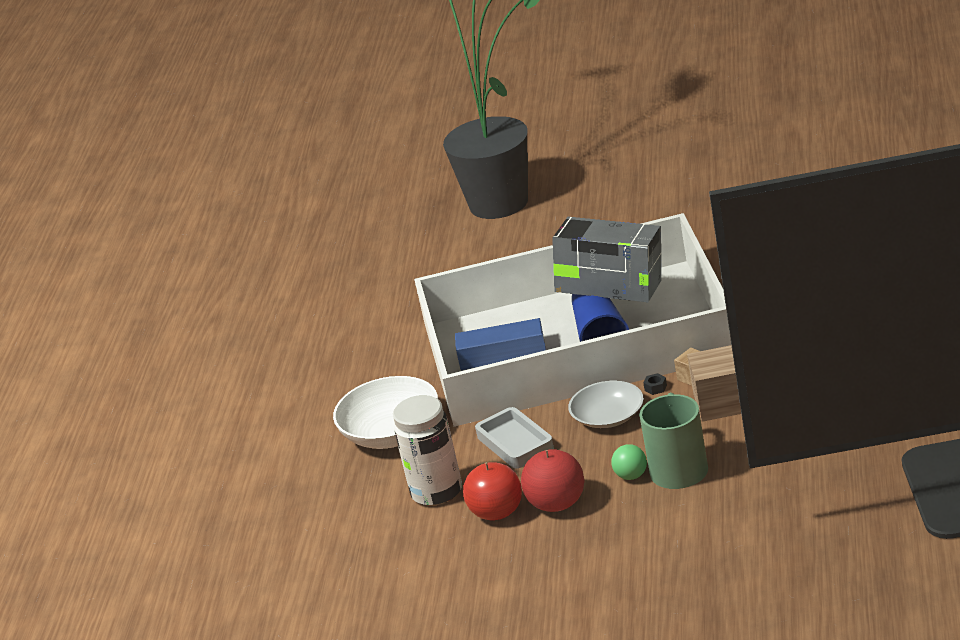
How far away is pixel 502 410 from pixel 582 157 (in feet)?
2.188

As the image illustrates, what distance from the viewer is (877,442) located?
99.02 inches

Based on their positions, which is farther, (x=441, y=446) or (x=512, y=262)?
(x=512, y=262)

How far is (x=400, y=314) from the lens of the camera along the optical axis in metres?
3.111

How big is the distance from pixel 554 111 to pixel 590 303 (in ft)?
2.285

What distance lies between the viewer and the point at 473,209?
3.298 meters

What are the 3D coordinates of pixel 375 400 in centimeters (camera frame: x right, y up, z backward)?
(-13.6, -10.5, -290.6)

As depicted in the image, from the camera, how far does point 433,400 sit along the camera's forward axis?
105.69 inches

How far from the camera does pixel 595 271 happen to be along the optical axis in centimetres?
292.1

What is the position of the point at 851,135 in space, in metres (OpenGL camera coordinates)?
(0.551, 0.274, -3.305)

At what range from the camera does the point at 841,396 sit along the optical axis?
2.479 m

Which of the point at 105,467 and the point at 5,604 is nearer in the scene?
the point at 5,604

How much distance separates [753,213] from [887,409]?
306mm

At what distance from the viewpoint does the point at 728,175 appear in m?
3.271

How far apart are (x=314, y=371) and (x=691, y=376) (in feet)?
1.787

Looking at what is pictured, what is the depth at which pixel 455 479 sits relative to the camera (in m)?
2.713

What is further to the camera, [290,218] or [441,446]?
[290,218]
